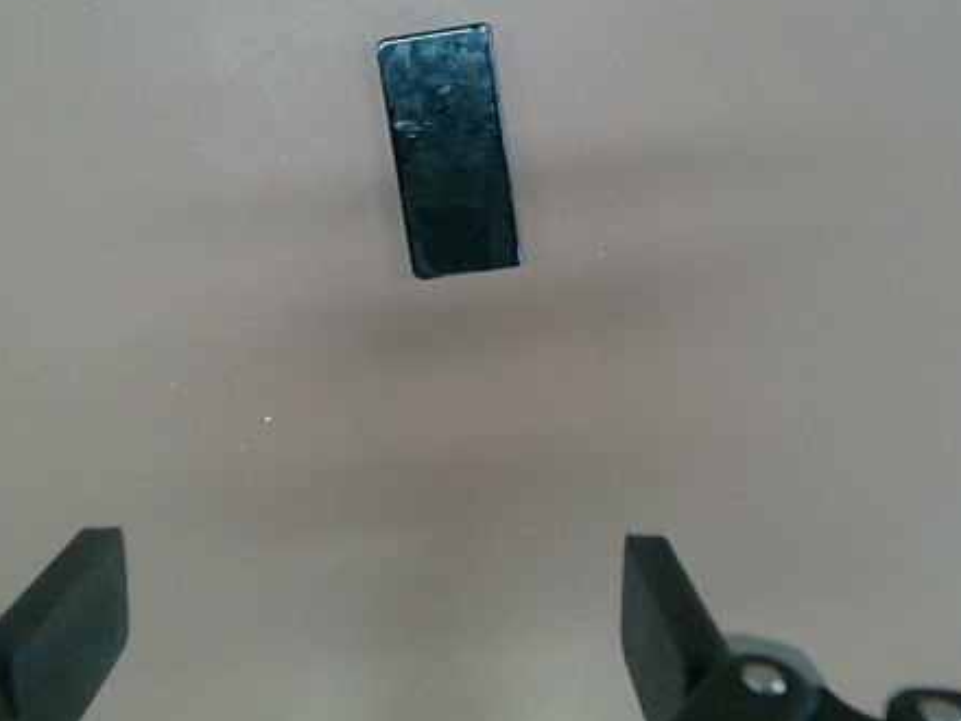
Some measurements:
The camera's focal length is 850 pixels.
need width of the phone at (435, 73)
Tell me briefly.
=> About 2.7 inches.
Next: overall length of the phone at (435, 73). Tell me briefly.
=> Around 6.1 inches, longest side.
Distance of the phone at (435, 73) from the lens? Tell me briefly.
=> It's roughly 20.9 inches from the lens.
